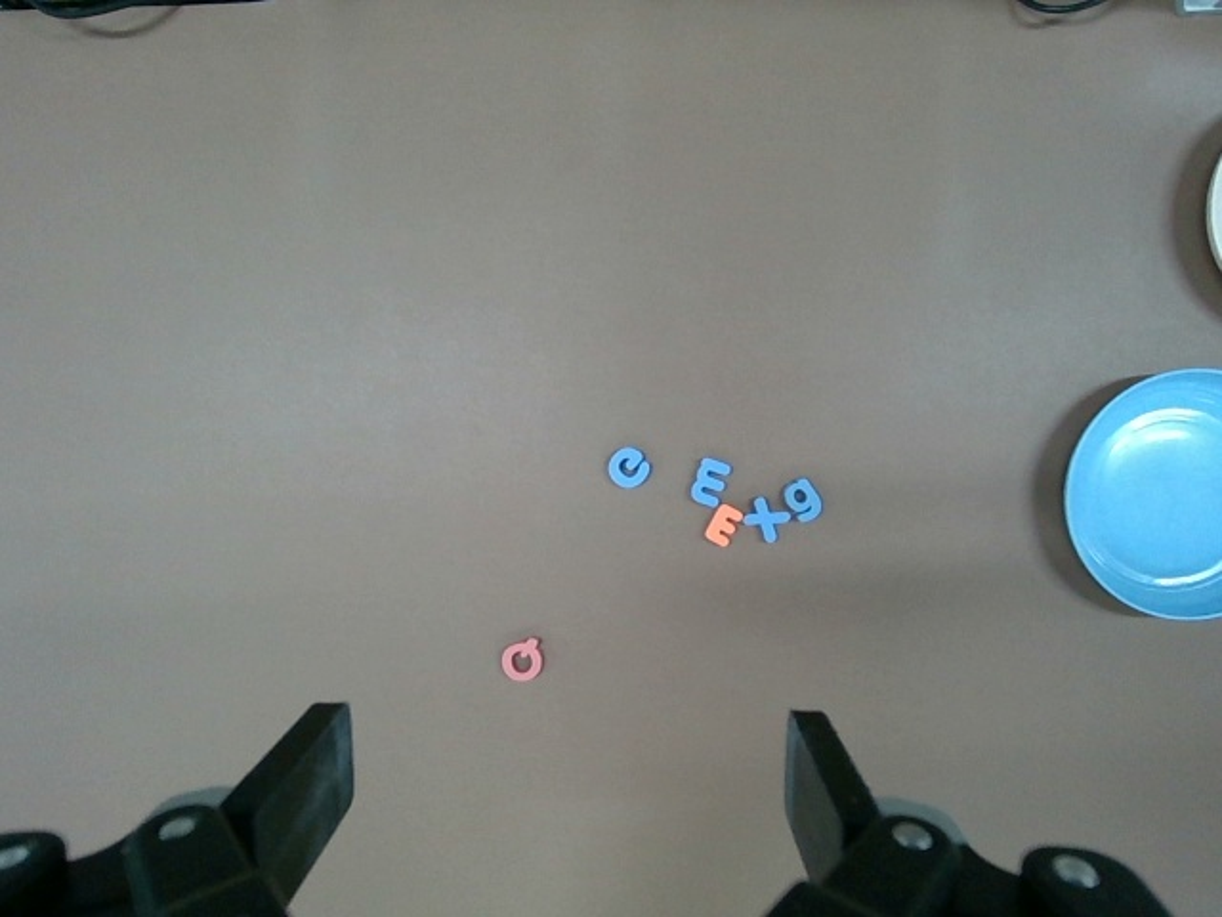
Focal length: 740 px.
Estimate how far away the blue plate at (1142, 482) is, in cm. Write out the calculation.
Real size ≈ 18.0 cm
Opposite edges: (1143, 383), (1143, 610)
Size in the image = 610 - 383 = 227 px
Distance = focal length * real size / size in the image = 740 * 18.0 / 227 = 58.7 cm
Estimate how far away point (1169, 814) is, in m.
0.61
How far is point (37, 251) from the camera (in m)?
0.61
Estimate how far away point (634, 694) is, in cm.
61.9
